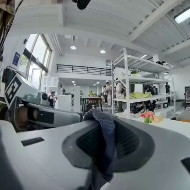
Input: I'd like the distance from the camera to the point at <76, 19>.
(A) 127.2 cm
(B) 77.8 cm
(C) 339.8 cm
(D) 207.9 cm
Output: (A) 127.2 cm
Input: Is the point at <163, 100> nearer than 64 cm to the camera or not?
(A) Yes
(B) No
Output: (B) No
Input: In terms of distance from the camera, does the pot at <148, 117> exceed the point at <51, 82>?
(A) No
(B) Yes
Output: (A) No
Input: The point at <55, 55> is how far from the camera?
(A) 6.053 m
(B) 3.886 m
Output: (A) 6.053 m
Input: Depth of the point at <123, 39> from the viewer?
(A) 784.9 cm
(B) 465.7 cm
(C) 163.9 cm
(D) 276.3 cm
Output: (C) 163.9 cm
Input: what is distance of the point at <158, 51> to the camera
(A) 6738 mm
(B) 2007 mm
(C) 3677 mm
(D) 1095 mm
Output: (B) 2007 mm
